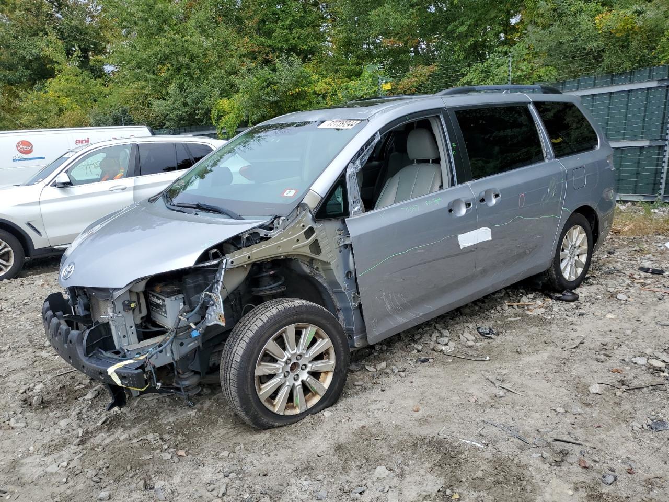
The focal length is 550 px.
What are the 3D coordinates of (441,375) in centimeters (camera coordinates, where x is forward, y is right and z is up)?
(390, 76, -88)

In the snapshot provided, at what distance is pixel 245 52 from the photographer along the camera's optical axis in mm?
19922

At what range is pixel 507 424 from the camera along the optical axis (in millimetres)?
3217

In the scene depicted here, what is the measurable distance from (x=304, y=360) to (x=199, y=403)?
91 cm

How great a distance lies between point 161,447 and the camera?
3.22 m

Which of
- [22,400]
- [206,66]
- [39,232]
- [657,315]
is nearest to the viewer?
[22,400]

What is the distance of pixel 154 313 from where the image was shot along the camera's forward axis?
10.7 ft

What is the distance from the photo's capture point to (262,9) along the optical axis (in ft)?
69.8

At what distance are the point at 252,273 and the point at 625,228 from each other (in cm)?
601

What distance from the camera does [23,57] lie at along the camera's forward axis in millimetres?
28250

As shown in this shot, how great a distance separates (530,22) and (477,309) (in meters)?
12.1

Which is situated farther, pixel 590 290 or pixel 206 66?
pixel 206 66

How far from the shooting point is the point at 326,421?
11.0 ft

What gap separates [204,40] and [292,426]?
18273 mm

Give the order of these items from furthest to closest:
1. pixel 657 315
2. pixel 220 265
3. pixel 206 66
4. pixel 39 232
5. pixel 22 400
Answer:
pixel 206 66, pixel 39 232, pixel 657 315, pixel 22 400, pixel 220 265

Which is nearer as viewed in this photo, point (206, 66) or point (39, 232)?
point (39, 232)

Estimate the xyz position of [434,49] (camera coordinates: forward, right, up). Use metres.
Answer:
(17.08, 3.10, 6.28)

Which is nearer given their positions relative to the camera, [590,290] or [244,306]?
[244,306]

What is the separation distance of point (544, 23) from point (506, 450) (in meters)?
13.2

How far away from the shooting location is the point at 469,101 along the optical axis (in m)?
4.31

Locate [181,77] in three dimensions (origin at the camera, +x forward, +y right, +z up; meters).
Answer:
(18.72, -5.22, 5.93)

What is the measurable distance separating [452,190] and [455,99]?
2.51 feet

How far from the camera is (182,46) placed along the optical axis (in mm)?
18594
